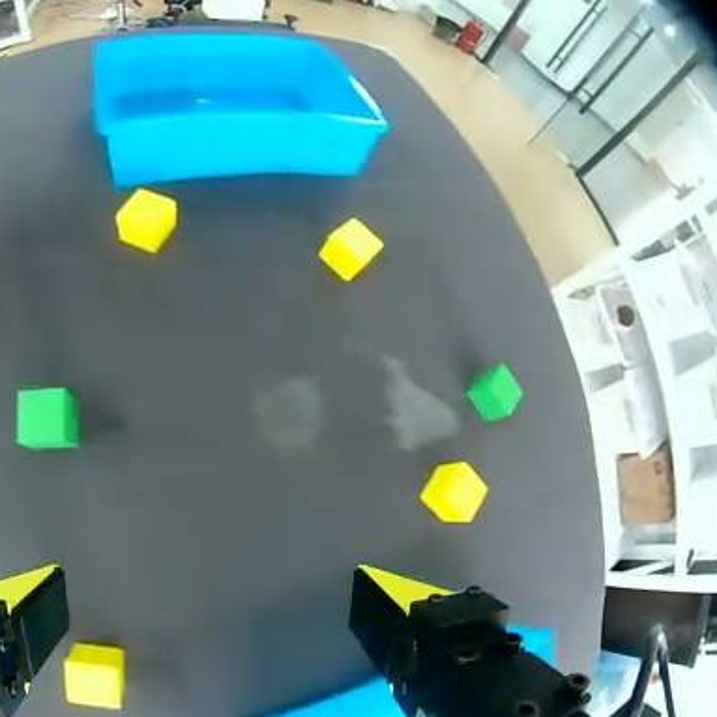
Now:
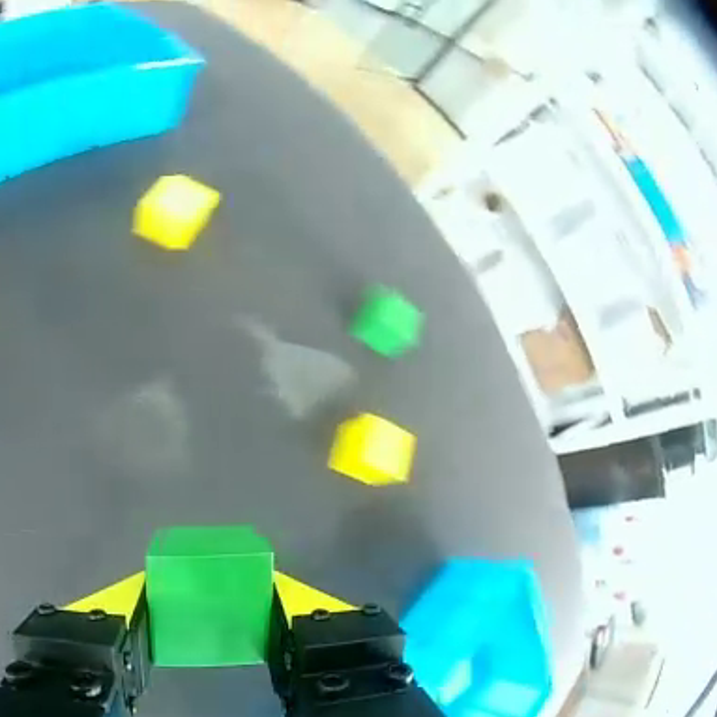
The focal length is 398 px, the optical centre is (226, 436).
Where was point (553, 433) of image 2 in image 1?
[616, 566]
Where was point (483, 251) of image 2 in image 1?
[605, 362]
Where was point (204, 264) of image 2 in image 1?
[360, 298]
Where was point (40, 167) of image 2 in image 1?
[243, 175]
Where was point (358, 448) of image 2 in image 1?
[445, 487]
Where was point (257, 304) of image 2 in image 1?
[396, 344]
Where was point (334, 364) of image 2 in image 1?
[445, 412]
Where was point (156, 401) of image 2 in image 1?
[298, 394]
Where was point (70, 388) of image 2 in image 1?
[233, 361]
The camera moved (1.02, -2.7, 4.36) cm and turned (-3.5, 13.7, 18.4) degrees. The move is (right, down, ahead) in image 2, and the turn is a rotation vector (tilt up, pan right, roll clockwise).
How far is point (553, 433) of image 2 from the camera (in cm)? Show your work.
Same point in image 1: (616, 566)
Lens distortion: too large to triangulate
Depth by eye ~ 115.1 cm
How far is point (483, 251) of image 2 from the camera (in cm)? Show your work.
Same point in image 1: (605, 362)
Lens distortion: too large to triangulate
Depth by eye ~ 107.0 cm
